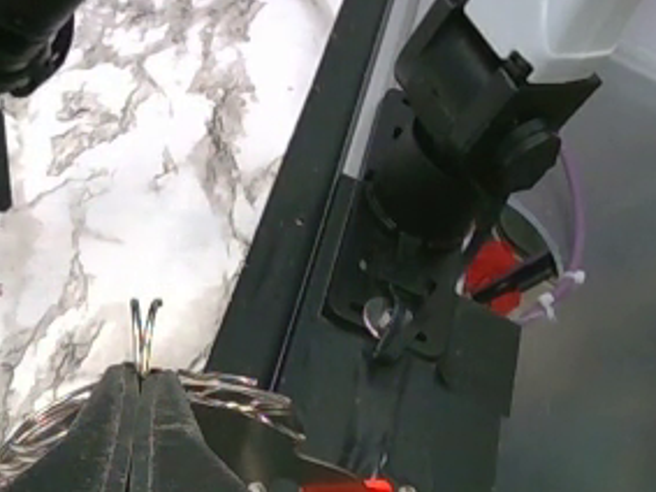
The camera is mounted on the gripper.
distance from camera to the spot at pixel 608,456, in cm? 51.8 centimetres
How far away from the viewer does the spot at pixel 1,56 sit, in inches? 9.5 inches
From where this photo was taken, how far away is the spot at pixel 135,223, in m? 0.478 metres
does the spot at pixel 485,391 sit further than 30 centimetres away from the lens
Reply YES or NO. YES
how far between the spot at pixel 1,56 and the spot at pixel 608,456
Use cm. 40.2 centimetres
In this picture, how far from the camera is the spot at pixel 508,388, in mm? 516 millimetres
